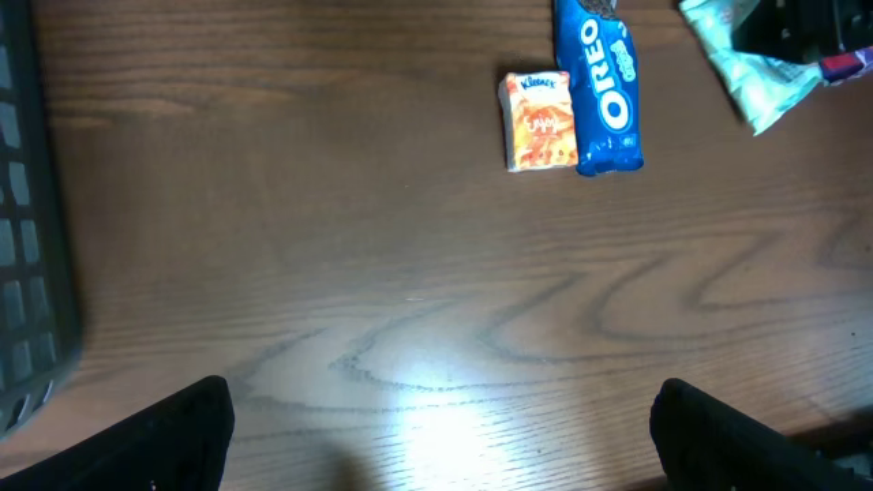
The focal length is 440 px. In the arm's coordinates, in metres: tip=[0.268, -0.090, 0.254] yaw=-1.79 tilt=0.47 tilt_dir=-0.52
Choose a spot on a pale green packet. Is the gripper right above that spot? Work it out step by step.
Pale green packet: pixel (768, 82)
Where the gripper would land: (388, 283)
Error right in the image ~ 0.324 m
Error up in the image ~ 0.175 m
Image right, in the arm's axes = (cos(yaw), sin(yaw)) = (cos(-1.79), sin(-1.79)) = (-0.217, -0.976)
Image up, in the arm's axes = (-sin(yaw), cos(yaw)) = (0.976, -0.217)
Move = error right * image right + error up * image up = 0.324 * (-0.217, -0.976) + 0.175 * (0.976, -0.217) = (0.100, -0.354) m
Target = tip + move = (0.268, -0.090) + (0.100, -0.354) = (0.368, -0.444) m
Length of the move = sqrt(0.100**2 + (-0.354)**2) = 0.368 m
Lined up (within 0.02 m)? 0.368 >= 0.02, so no
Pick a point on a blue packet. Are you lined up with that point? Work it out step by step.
Blue packet: pixel (595, 49)
Where the gripper would land: (388, 283)
Error right in the image ~ 0.155 m
Error up in the image ~ 0.183 m
Image right, in the arm's axes = (cos(yaw), sin(yaw)) = (cos(-1.79), sin(-1.79)) = (-0.217, -0.976)
Image up, in the arm's axes = (-sin(yaw), cos(yaw)) = (0.976, -0.217)
Move = error right * image right + error up * image up = 0.155 * (-0.217, -0.976) + 0.183 * (0.976, -0.217) = (0.145, -0.191) m
Target = tip + move = (0.268, -0.090) + (0.145, -0.191) = (0.413, -0.281) m
Length of the move = sqrt(0.145**2 + (-0.191)**2) = 0.240 m
Lined up (within 0.02 m)? 0.240 >= 0.02, so no
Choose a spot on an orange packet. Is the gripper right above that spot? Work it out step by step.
Orange packet: pixel (535, 93)
Where the gripper would land: (388, 283)
Error right in the image ~ 0.109 m
Error up in the image ~ 0.148 m
Image right, in the arm's axes = (cos(yaw), sin(yaw)) = (cos(-1.79), sin(-1.79)) = (-0.217, -0.976)
Image up, in the arm's axes = (-sin(yaw), cos(yaw)) = (0.976, -0.217)
Move = error right * image right + error up * image up = 0.109 * (-0.217, -0.976) + 0.148 * (0.976, -0.217) = (0.121, -0.138) m
Target = tip + move = (0.268, -0.090) + (0.121, -0.138) = (0.389, -0.228) m
Length of the move = sqrt(0.121**2 + (-0.138)**2) = 0.184 m
Lined up (within 0.02 m)? 0.184 >= 0.02, so no
